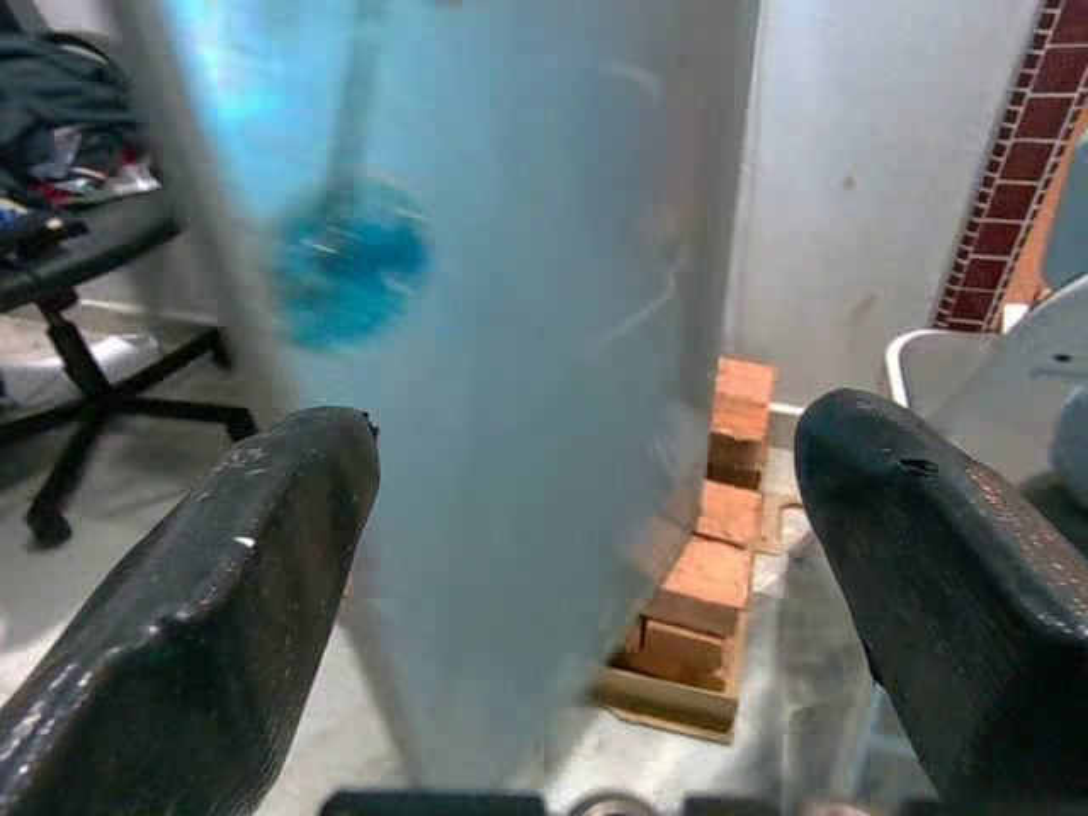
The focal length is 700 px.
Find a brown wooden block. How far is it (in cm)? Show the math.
Location: (689, 646)
Opposite edges: (644, 637), (722, 657)
Apparent size = √((722 - 644)² + (657 - 637)²) = 81 px
True size ≈ 9.3 cm
Distance = focal length · true size / apparent size = 700 · 9.3 / 81 = 80.4 cm
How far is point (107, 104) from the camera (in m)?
1.06
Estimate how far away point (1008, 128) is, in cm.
84.9
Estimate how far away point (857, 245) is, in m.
0.98
